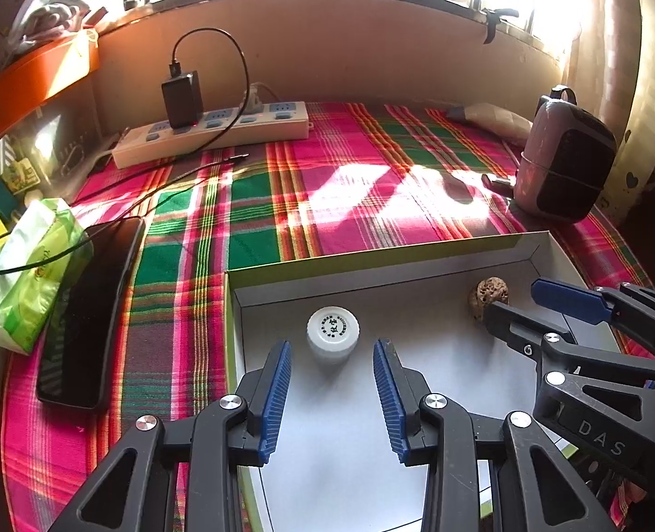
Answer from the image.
(1) How far back from the lens is the power strip at (211, 134)? Roughly is fine.
Solution: roughly 288 millimeters
(2) Which one is farther, camera-wise: the pink heater at (565, 167) or the dark phone at (89, 311)?
Solution: the pink heater
(3) I need to know which is nearer the camera, the small white capped bottle at (333, 330) or the shallow white box at (379, 266).
Solution: the small white capped bottle
(4) Not the pixel distance, the real one: how far is the pink heater at (565, 167) from the shallow white box at (379, 266)? Roughly is fine.
Solution: roughly 222 millimeters
(5) How far does pixel (364, 345) lie from the point of view of this shot? Roughly is fine.
Solution: roughly 158 millimeters
(6) How much larger is the depth of pixel (185, 133) than that of pixel (574, 303)? Roughly is fine.
Solution: roughly 163 millimeters
